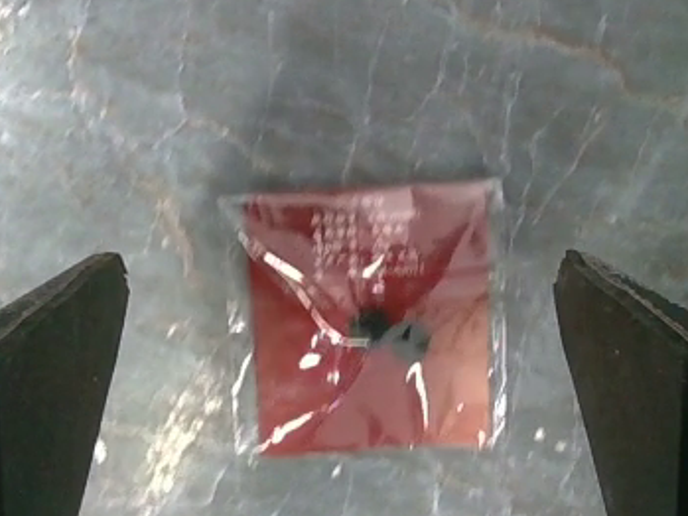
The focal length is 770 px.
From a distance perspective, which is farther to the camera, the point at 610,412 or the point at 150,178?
the point at 150,178

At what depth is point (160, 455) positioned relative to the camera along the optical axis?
204 millimetres

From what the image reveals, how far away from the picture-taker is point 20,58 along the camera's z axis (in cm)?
17.0

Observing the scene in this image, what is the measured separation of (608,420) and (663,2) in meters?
0.108

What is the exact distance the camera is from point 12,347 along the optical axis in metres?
0.102

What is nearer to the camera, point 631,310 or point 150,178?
point 631,310

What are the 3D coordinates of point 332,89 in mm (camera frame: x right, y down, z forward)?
(-3, -40, 179)

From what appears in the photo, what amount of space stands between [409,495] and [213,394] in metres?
0.060

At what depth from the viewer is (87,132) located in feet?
0.580

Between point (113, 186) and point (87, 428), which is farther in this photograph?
point (113, 186)

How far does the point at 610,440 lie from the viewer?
125 millimetres

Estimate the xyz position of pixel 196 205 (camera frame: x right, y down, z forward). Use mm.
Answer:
(-35, -13, 184)

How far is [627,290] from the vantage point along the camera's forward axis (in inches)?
4.82

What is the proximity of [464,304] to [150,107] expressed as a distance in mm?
91

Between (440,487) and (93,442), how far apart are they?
0.109m

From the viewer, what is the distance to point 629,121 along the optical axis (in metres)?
0.188

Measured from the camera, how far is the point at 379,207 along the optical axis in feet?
0.617

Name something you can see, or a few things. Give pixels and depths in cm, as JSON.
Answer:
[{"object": "red sachet", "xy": [363, 318], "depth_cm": 19.6}]
